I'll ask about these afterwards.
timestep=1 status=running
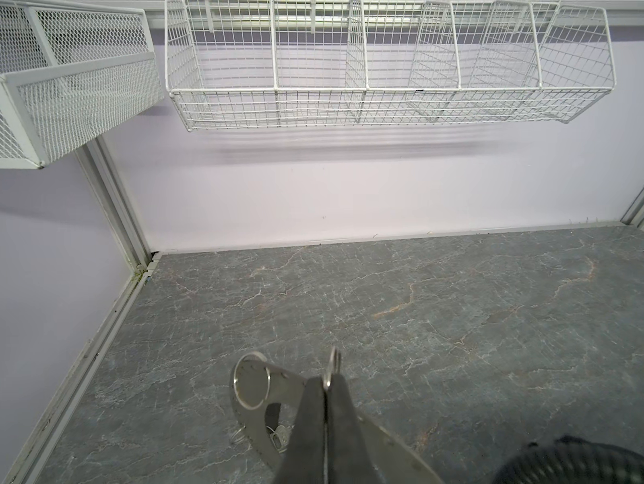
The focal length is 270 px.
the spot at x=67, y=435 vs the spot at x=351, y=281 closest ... the spot at x=67, y=435
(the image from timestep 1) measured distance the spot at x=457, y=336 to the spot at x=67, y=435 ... 20.6 in
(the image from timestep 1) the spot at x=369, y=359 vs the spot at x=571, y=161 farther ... the spot at x=571, y=161
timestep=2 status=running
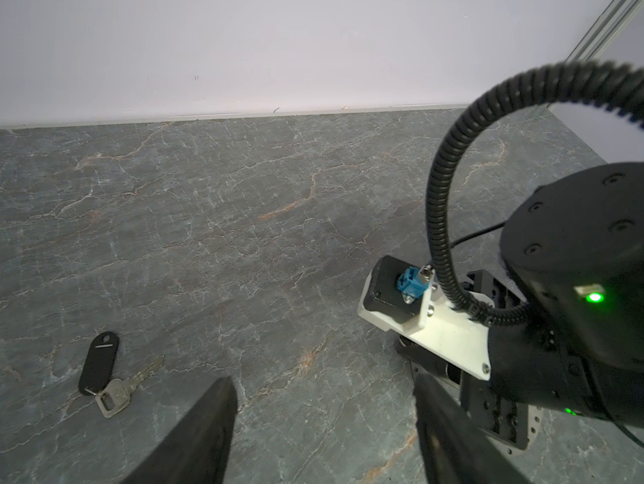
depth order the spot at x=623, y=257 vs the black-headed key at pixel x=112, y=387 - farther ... the black-headed key at pixel x=112, y=387
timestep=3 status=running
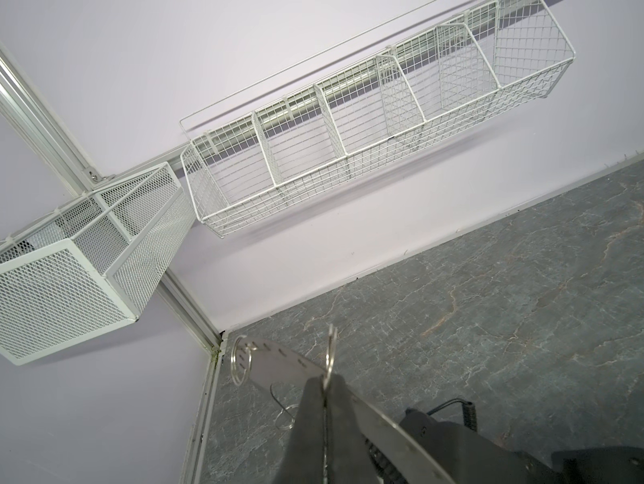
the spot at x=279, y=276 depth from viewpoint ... 25.6 in
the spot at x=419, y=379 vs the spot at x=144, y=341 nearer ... the spot at x=419, y=379
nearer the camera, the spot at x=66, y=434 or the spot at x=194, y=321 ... the spot at x=66, y=434
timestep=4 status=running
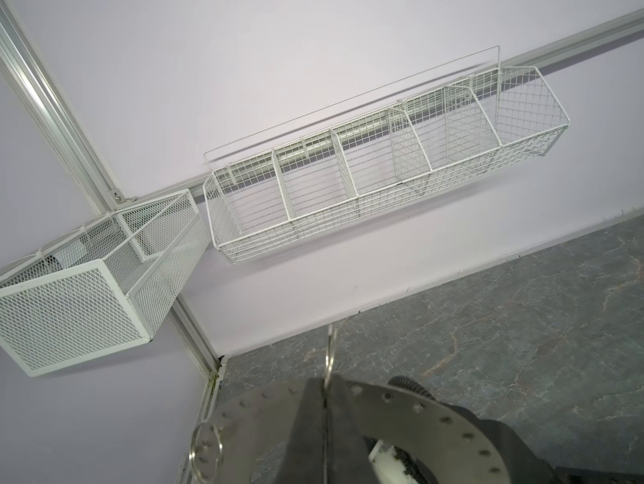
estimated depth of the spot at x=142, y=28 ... 16.6 in
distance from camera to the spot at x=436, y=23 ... 18.1 in
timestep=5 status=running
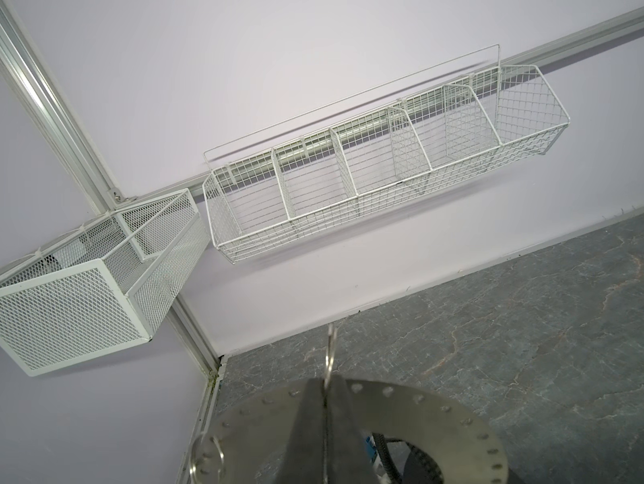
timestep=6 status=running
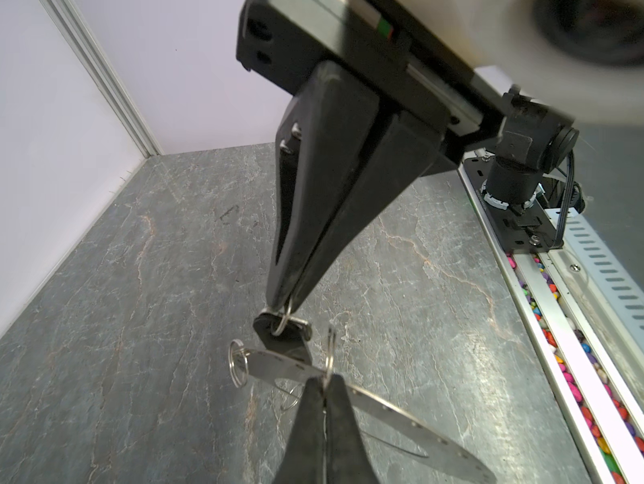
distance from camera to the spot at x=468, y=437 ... 9.7 in
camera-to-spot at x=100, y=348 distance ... 14.2 in
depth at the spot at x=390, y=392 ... 11.0 in
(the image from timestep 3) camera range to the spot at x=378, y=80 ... 18.5 in
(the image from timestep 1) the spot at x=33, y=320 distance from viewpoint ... 13.9 in
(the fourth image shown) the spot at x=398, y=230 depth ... 24.7 in
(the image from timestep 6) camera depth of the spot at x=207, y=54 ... 22.4 in
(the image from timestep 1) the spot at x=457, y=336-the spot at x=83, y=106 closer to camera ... the spot at x=83, y=106
